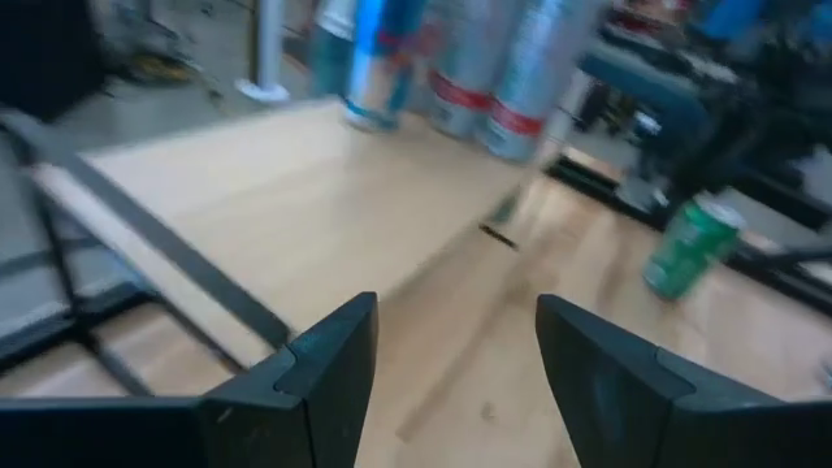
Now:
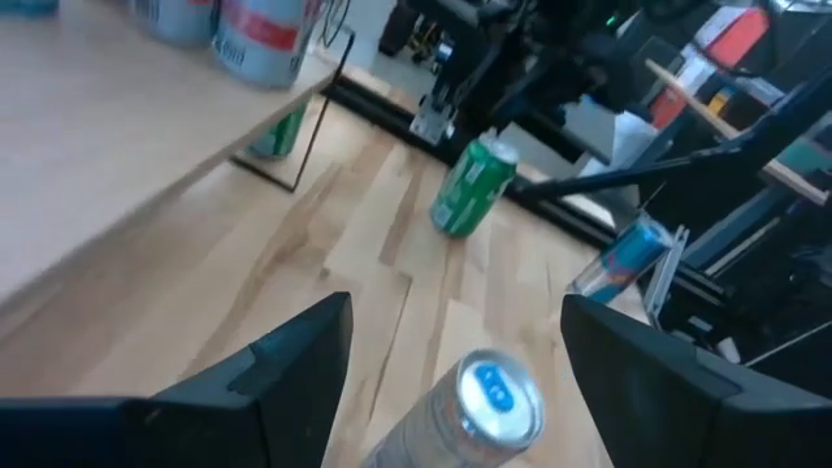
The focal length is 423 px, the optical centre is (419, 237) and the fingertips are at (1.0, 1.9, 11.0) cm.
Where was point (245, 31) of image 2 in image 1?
[505, 124]
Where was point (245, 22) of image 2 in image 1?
[506, 119]
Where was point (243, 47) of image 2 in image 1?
[503, 135]
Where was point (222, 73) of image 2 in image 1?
[485, 154]
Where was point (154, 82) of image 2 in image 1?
[448, 163]
